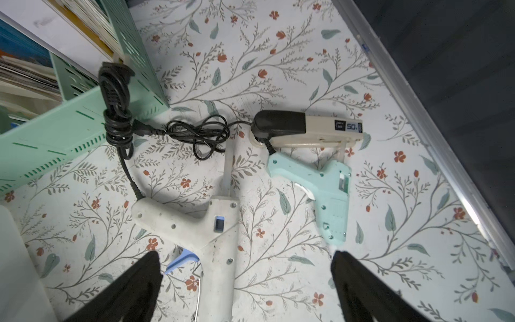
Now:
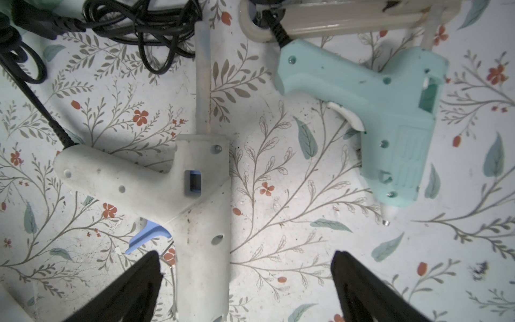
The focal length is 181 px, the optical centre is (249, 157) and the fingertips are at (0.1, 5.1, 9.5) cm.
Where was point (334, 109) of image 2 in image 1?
[298, 186]
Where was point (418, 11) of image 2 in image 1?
[336, 142]
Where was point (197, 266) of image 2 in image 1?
[217, 278]
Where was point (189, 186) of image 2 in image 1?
[215, 226]
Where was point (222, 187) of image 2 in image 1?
[234, 228]
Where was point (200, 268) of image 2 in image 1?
[218, 279]
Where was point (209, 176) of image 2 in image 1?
[228, 220]
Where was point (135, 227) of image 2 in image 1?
[168, 257]
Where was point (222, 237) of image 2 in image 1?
[232, 261]
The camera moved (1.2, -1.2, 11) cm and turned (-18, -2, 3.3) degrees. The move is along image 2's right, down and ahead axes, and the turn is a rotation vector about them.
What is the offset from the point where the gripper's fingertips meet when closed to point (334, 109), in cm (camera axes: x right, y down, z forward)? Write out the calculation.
Match in image 1: (298, 186)
Lens distortion: small
With the camera's turn undone = (298, 186) rotated by (18, 2, -3.3) degrees = (305, 126)
Parallax in x = 305 - 334 = -29 px
Pixels from centre = 305 - 249 = 56 px
Depth = (focal length * move right - pixels from centre * move ahead) / parallax = (181 * 1.2 - 56 * 11) / (-29) = (217.2 - 616) / (-29) = -398.8 / (-29) = 13.8 cm
Right of the camera ≈ 6.5 cm
Down from the camera ≈ -3.5 cm
From the fingertips = (right, down, depth) - fingertips = (6.5, -3.5, 13.8) - (0.1, 5.1, 9.5) = (6.4, -8.6, 4.3) cm
Between the fingers? no
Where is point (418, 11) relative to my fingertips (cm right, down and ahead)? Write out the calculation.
Match in image 1: (336, 142)
Lens distortion: small
With the camera's turn undone = (336, 142) rotated by (18, 2, -3.3) degrees = (349, 74)
Parallax in x = 349 - 418 = -69 px
Pixels from centre = 349 - 249 = 100 px
Depth = (focal length * move right - pixels from centre * move ahead) / parallax = (181 * 1.2 - 100 * 11) / (-69) = (217.2 - 1100) / (-69) = -882.8 / (-69) = 12.8 cm
Right of the camera ≈ 12.0 cm
Down from the camera ≈ -9.7 cm
From the fingertips = (right, down, depth) - fingertips = (12.0, -9.7, 12.8) - (0.1, 5.1, 9.5) = (11.9, -14.8, 3.3) cm
Between the fingers? no
